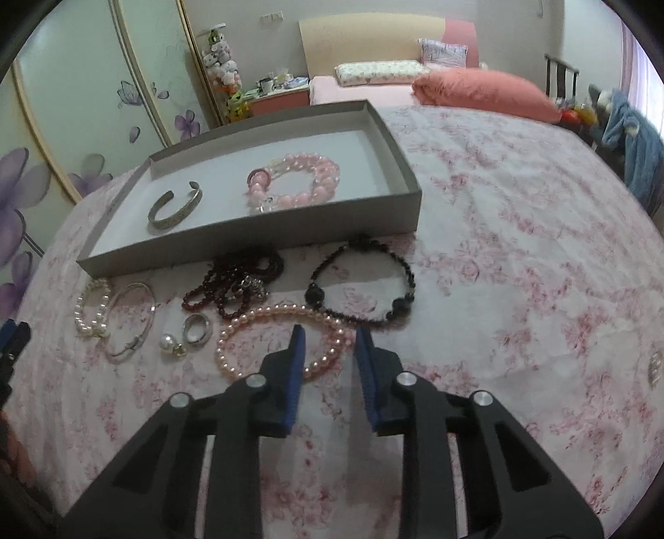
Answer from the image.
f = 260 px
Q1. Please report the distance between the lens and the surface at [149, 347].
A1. 139 mm

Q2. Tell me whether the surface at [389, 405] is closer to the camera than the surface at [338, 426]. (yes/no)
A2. Yes

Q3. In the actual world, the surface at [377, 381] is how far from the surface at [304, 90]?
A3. 1957 mm

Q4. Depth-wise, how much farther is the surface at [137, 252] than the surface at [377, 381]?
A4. 82 mm

